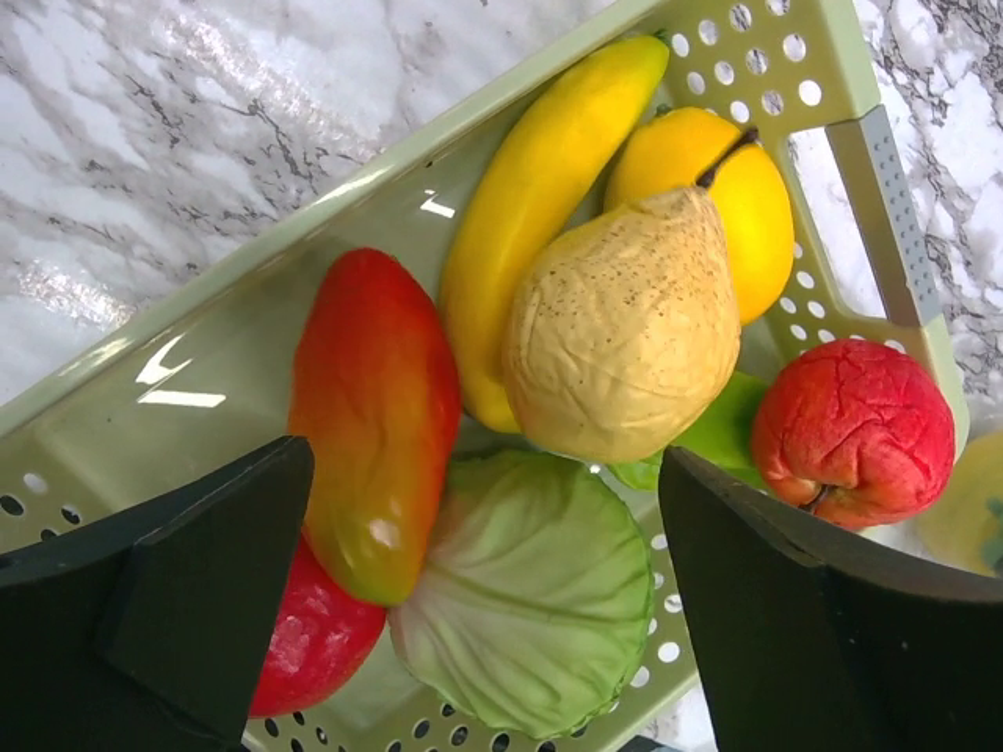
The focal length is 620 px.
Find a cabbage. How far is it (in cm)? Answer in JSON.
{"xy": [533, 596], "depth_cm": 19.4}
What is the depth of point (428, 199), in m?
0.229
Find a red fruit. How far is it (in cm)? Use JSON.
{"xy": [854, 431], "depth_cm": 20.4}
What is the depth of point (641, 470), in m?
0.237
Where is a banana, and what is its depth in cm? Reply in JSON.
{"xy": [533, 188], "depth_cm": 19.6}
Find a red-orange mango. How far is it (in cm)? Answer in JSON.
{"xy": [376, 409], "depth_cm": 17.6}
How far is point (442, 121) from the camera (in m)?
0.149
